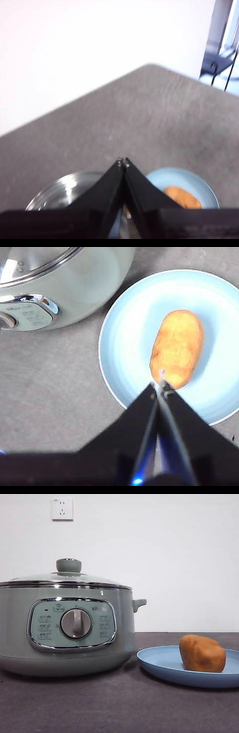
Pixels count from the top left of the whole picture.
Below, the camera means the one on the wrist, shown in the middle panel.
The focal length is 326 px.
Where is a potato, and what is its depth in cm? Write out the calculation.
Pixel: (176, 345)
Edges: (155, 340), (200, 355)
Apparent span = √((200 - 155)² + (355 - 340)²) = 47 px
True span ≈ 5.3 cm
Depth = focal length × true span / apparent span = 326 × 5.3 / 47 = 36.8 cm
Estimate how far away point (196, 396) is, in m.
0.388
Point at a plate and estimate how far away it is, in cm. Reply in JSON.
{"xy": [233, 329], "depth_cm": 41.2}
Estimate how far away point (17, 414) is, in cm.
40.7
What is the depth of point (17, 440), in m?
0.396
